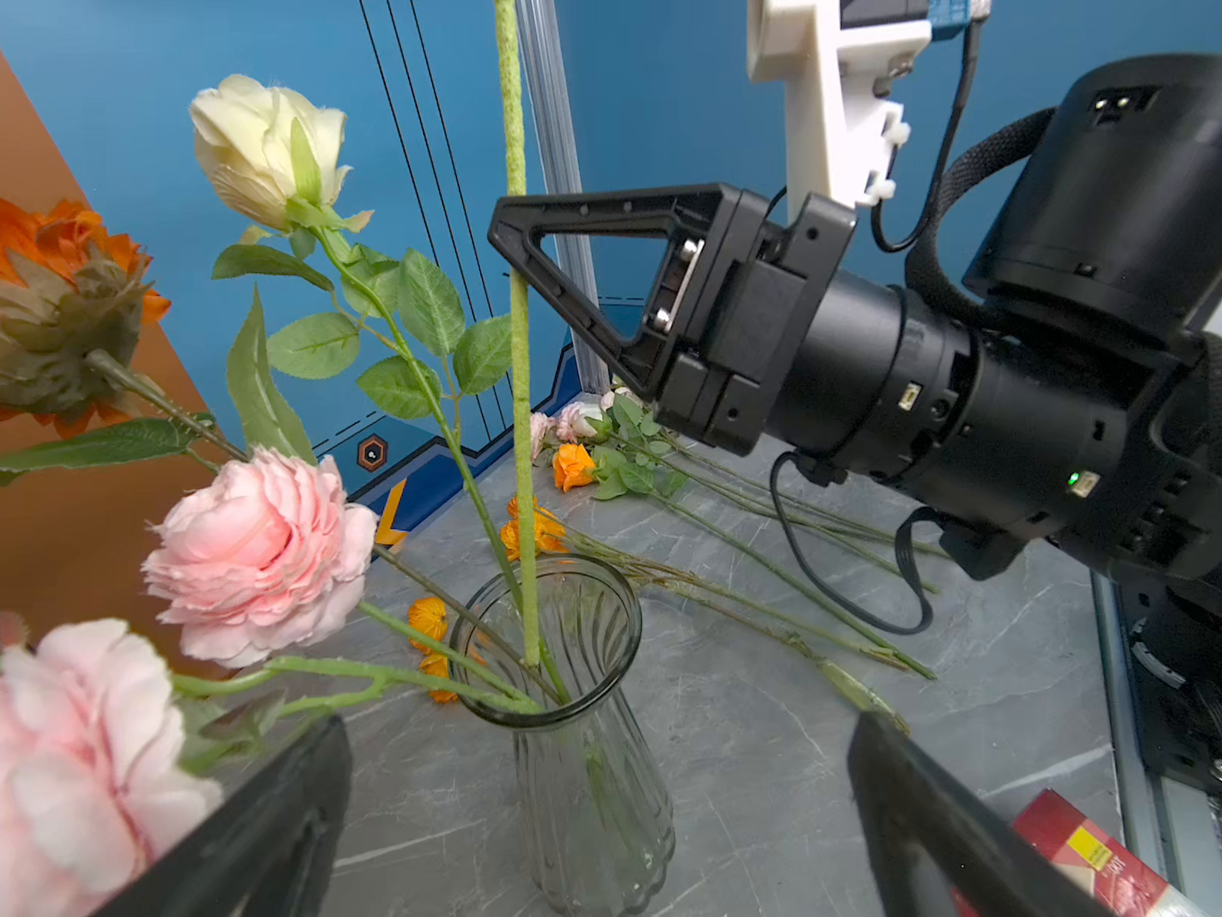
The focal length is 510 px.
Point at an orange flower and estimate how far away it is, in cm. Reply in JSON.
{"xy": [16, 288], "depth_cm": 17.5}
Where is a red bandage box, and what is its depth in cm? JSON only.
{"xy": [1105, 870], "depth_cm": 28.2}
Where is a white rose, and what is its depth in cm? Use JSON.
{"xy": [245, 116], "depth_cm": 24.4}
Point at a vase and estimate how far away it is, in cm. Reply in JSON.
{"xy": [596, 857], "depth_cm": 29.8}
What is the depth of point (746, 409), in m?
0.139
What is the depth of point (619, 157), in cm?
79.7
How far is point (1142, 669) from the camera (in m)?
0.399
